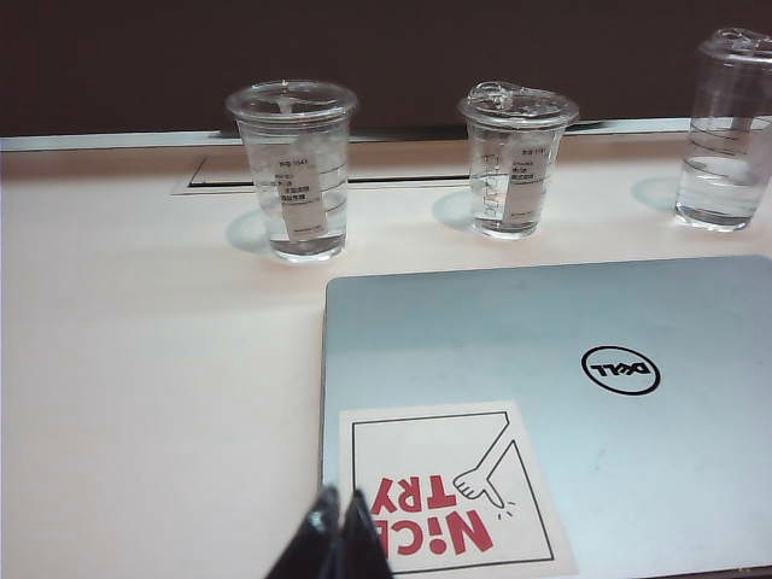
Q1. what's the forward distance to the laptop located at (633, 364) from the fingertips along the approach axis
Give it in m. Answer in a sentence.
A1. To be level with the laptop located at (633, 364), the gripper must still advance 0.184 m.

Q2. What's the horizontal offset of the laptop located at (633, 364) from the tool tip in this view in m? Answer in a sentence.
A2. The horizontal offset in the image from the tool tip to the laptop located at (633, 364) is 0.140 m to the right.

